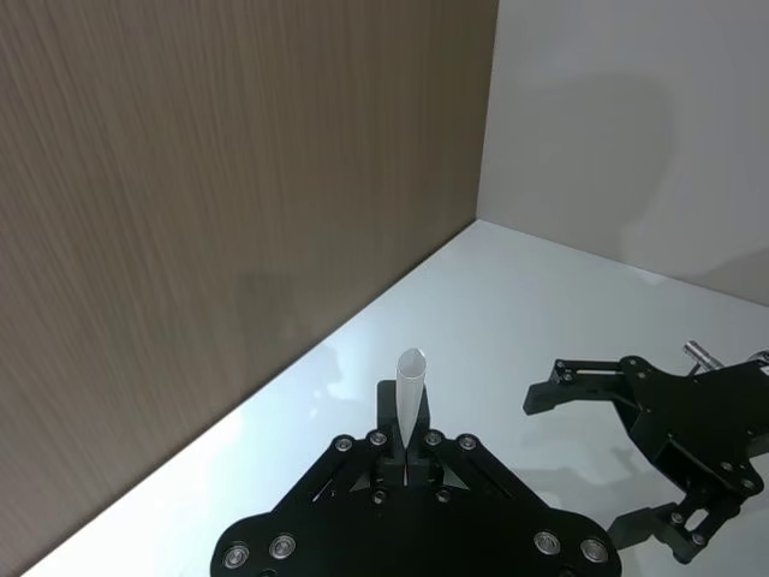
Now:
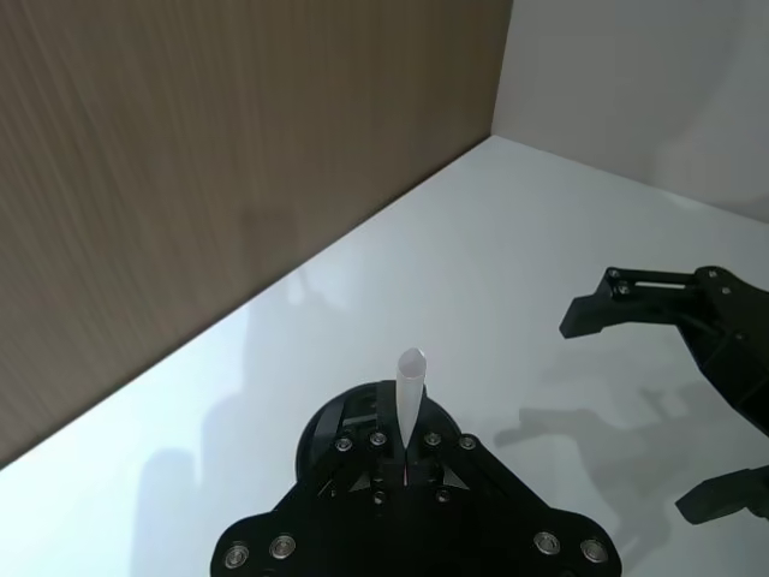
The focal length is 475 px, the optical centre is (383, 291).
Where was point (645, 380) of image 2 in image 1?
[618, 440]
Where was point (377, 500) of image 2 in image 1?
on the gripper
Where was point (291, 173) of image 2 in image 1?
[305, 269]
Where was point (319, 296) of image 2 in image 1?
[329, 372]
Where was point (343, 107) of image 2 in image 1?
[347, 212]
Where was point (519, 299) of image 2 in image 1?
[506, 370]
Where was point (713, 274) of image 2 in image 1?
[633, 362]
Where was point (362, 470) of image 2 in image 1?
on the gripper
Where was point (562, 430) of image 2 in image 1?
[546, 487]
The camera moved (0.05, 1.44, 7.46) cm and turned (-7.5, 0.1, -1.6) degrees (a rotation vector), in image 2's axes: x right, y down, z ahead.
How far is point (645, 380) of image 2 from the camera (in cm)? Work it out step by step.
Same point in image 1: (618, 440)
Lens distortion: small
Without the rotation = (618, 440) rotated by (7.5, -0.1, 1.6) degrees = (606, 380)
Disparity in x = 606 - 645 = -39 px
Pixels from centre = 606 - 383 = 223 px
Depth = (focal length * move right - pixels from centre * move ahead) / disparity = (475 * 0.05 - 223 * 7.46) / (-39) = (23.75 - 1663.58) / (-39) = -1639.83 / (-39) = 42.0 cm
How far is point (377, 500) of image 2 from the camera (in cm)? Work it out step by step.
Same point in image 1: it moves with the camera, so can't triangulate
Estimated depth ≈ 13.8 cm
